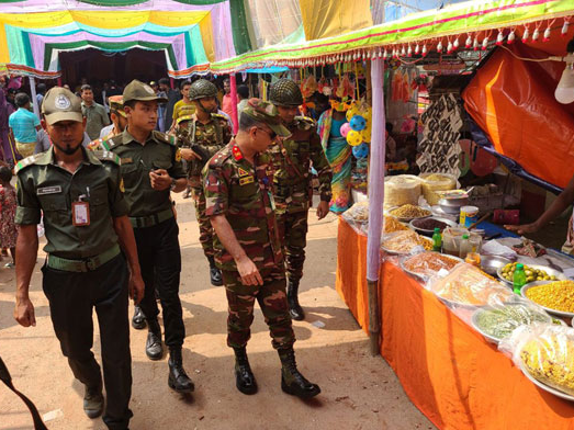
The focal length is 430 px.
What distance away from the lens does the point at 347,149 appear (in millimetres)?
6774

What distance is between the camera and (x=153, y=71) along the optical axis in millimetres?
23773

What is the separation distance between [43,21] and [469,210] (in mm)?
11145

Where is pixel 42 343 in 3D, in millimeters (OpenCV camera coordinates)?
(-2211, 1166, 3969)

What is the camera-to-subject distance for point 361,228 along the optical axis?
395cm

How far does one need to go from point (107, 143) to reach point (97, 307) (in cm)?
126

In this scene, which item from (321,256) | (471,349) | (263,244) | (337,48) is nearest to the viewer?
(471,349)

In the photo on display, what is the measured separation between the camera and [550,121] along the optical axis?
3362 mm

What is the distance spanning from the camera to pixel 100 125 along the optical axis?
8.94 metres

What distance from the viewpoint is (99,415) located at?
9.88 ft

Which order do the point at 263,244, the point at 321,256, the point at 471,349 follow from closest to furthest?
the point at 471,349 < the point at 263,244 < the point at 321,256

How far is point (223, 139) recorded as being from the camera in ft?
15.3

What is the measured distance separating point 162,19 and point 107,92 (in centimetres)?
1011

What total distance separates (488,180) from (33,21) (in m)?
10.7

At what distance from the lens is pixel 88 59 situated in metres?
22.8

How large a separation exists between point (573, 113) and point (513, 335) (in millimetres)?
2184

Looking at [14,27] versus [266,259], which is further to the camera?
[14,27]

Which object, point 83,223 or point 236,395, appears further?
point 236,395

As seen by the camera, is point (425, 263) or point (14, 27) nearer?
point (425, 263)

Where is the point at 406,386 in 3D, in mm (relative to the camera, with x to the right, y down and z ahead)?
(852, 1223, 3070)

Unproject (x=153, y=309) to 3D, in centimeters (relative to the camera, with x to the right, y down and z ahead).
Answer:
(-109, 77, 354)

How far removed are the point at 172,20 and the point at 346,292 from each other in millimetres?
9615

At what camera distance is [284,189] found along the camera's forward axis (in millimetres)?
3829
